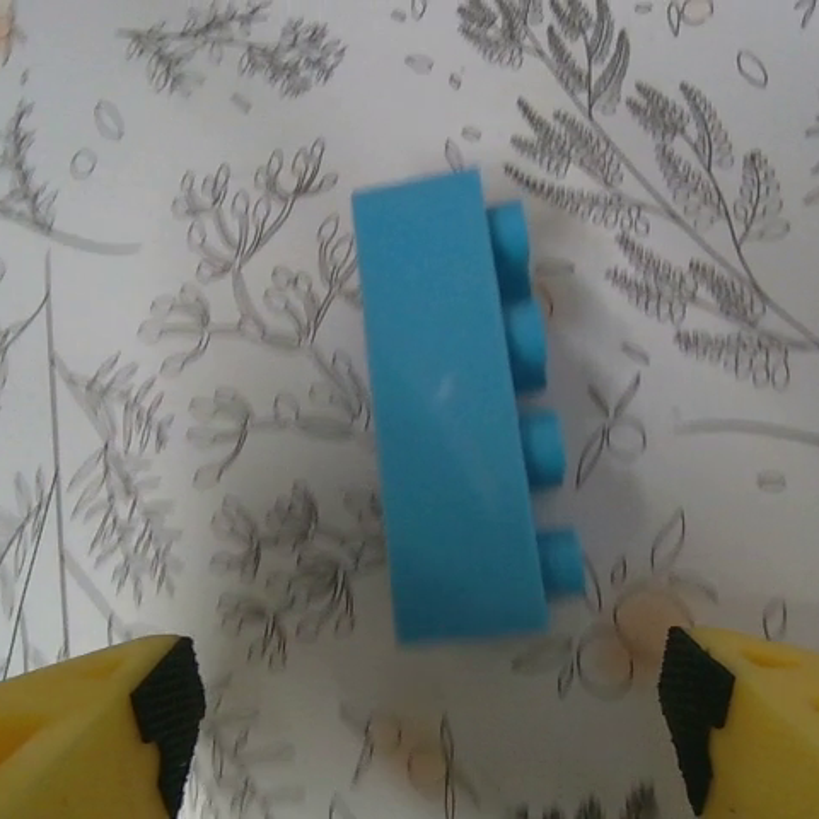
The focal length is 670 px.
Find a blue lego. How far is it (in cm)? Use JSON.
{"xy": [454, 319], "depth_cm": 8.9}
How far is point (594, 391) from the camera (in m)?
0.12
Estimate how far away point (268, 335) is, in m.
0.13
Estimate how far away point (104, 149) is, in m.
0.15
